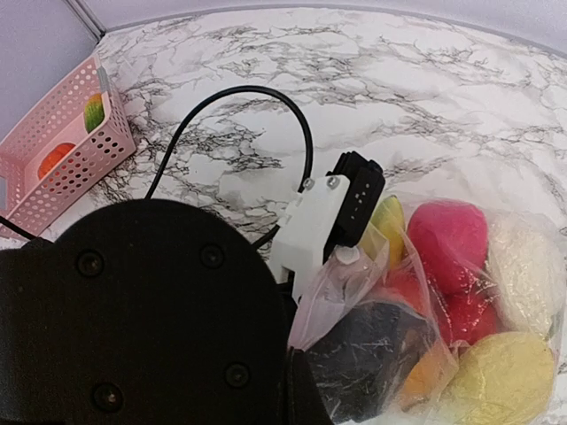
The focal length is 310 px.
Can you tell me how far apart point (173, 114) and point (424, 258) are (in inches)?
15.03

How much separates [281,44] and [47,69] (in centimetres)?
58.3

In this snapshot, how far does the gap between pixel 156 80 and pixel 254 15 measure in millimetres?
210

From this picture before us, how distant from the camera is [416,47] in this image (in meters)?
0.38

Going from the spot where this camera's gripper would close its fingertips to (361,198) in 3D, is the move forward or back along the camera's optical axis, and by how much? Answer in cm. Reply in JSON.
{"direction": "forward", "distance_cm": 7.2}

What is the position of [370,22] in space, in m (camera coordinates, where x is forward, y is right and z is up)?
(0.411, 0.150, 0.300)

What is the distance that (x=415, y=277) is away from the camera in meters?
0.21

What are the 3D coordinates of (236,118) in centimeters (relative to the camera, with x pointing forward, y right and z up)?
(39.1, -5.3, 12.2)

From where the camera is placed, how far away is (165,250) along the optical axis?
6.1cm

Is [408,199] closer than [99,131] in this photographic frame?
Yes

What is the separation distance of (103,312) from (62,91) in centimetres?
56.4

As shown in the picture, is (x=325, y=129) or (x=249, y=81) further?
(x=249, y=81)

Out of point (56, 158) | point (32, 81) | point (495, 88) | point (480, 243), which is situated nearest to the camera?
point (480, 243)

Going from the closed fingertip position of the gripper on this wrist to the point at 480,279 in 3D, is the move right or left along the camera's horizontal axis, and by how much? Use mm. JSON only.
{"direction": "right", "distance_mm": 152}

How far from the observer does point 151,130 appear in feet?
1.38

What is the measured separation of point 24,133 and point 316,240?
59.4cm

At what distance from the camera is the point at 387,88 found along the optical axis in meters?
0.36

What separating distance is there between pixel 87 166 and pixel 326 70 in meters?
0.36

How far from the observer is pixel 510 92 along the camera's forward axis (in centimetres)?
32.0

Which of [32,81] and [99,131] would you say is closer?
[99,131]

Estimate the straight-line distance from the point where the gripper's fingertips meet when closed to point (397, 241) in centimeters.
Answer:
16.5

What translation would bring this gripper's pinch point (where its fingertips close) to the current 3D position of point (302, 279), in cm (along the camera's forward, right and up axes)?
(6.4, 1.1, 1.5)

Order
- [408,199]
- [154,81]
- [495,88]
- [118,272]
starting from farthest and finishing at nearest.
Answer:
1. [154,81]
2. [495,88]
3. [408,199]
4. [118,272]

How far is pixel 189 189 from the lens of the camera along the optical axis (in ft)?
1.21

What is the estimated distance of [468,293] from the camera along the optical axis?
192mm

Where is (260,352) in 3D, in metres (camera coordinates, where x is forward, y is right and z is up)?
(0.061, -0.003, -0.031)

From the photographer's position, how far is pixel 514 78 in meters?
0.33
